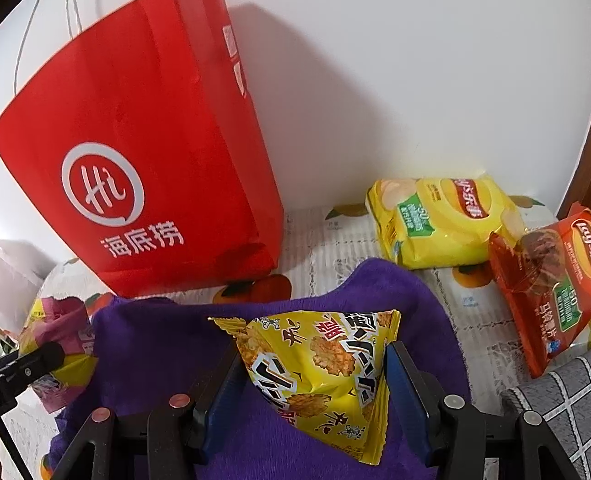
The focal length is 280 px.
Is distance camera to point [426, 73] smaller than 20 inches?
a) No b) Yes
b
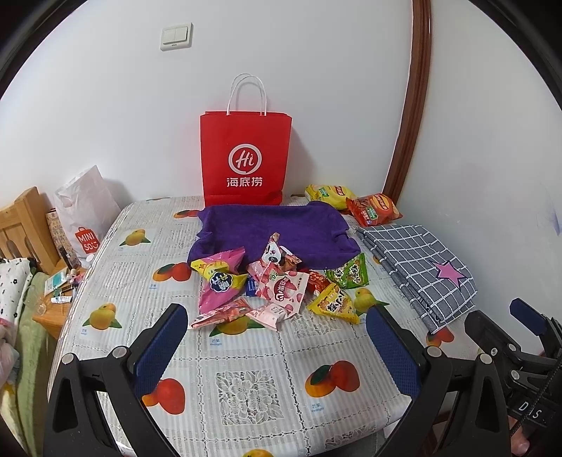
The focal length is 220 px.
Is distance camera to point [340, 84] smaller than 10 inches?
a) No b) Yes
a
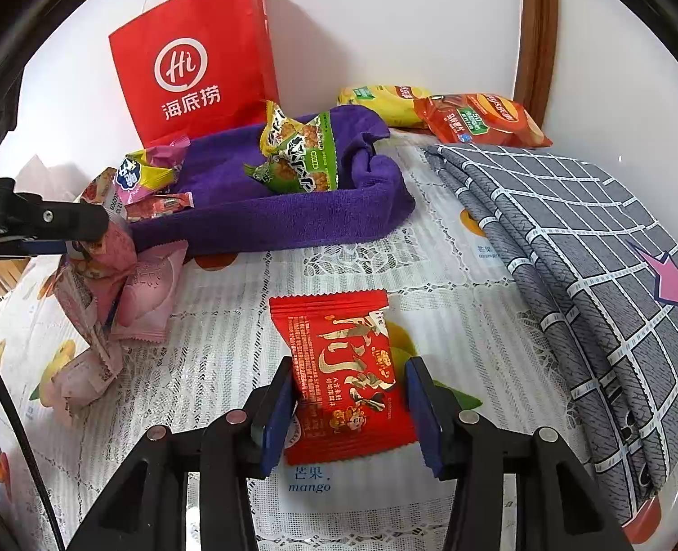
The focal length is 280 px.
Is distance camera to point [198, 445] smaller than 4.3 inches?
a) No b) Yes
b
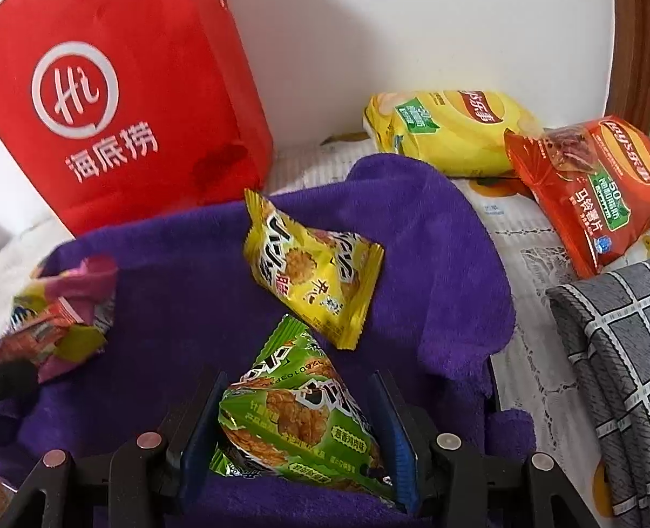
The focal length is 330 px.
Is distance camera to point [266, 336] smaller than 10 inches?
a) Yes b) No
a
